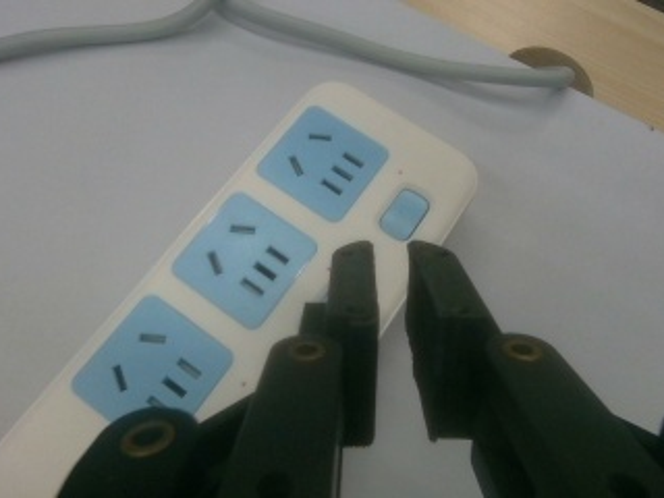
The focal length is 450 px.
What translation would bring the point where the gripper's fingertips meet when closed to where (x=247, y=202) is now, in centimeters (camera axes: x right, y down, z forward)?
(-4.1, -2.2, 3.7)

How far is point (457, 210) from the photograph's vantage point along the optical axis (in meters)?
0.150

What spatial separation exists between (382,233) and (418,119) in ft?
0.243

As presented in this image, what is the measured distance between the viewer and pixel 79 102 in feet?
0.640

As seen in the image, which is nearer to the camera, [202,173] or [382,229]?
[382,229]

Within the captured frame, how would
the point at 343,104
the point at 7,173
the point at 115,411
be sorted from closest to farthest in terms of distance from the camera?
the point at 115,411 < the point at 343,104 < the point at 7,173

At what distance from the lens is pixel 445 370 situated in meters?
0.075

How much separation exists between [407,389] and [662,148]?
0.156 meters

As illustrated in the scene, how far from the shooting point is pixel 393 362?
162 millimetres

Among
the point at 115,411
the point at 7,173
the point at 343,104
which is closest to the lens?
the point at 115,411

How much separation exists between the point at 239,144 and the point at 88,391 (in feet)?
0.353

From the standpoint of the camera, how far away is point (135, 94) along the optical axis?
19.7 cm

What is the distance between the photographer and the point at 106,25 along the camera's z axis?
0.669 ft

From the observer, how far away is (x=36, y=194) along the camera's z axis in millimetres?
181

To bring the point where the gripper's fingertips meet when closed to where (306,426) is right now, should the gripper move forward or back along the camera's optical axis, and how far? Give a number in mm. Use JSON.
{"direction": "back", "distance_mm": 56}

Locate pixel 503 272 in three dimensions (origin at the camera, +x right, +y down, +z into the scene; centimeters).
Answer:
(6.7, 0.9, 17.3)

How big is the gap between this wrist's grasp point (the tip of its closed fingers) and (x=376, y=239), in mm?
35

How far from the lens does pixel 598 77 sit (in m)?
0.231

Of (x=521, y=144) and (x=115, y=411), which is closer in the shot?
(x=115, y=411)

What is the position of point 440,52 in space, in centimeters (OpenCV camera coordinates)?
(5.1, -9.1, 20.7)

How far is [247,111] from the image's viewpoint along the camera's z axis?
0.195m

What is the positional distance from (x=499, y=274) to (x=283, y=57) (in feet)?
0.439

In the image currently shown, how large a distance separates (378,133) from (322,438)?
4.85 inches

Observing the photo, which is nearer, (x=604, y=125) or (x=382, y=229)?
(x=382, y=229)

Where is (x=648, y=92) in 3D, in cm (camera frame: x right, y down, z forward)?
(16.7, -8.3, 22.9)

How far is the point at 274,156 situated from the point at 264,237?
0.029m

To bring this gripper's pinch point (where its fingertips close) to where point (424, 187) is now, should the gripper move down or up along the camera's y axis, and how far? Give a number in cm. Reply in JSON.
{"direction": "up", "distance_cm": 2.7}
